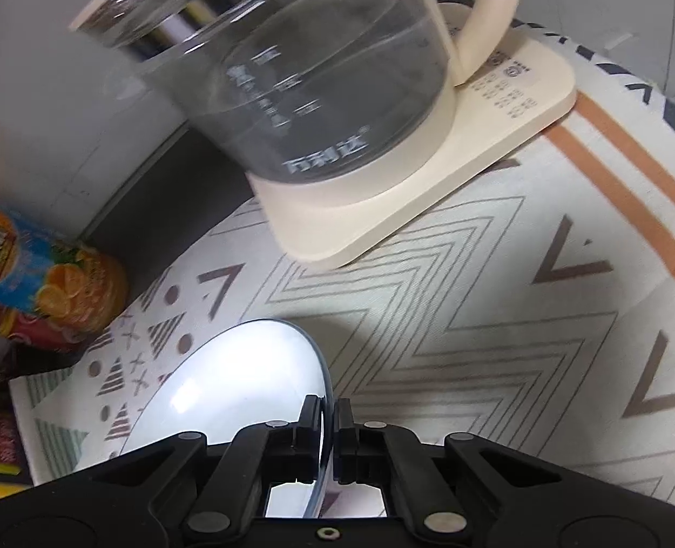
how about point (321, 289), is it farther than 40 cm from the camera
no
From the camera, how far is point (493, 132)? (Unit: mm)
I'd estimate 199 mm.
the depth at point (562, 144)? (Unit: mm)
The depth is 201 mm.
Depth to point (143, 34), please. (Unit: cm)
The depth is 12.3 cm.
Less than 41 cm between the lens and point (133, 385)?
yes
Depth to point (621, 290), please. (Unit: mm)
159 mm from the camera.
